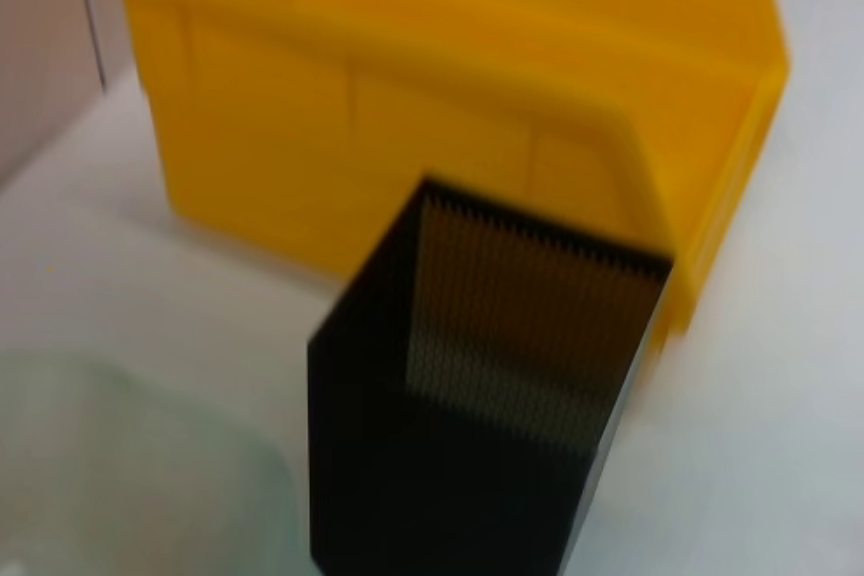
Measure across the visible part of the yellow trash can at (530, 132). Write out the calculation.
Physical span ≈ 22.7 cm
Opposite edges: (156, 132), (765, 132)
Span in pixels = 765 - 156 = 609 px
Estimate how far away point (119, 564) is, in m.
0.325
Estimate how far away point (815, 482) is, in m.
0.365
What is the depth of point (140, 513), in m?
0.317
